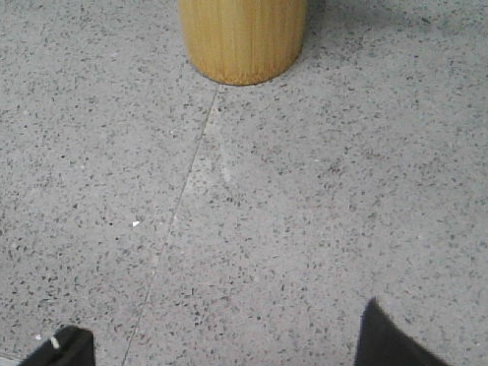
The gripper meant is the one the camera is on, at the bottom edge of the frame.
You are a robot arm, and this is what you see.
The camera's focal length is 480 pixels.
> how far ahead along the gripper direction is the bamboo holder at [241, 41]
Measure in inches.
Only counting the approach direction, the bamboo holder at [241, 41] is forward of the fingertip plane by 8.1 inches.
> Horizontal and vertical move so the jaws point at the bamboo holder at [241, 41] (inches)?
In the wrist camera view, aligning the jaws with the bamboo holder at [241, 41] takes a move of 0.5 inches to the right and 2.8 inches up.
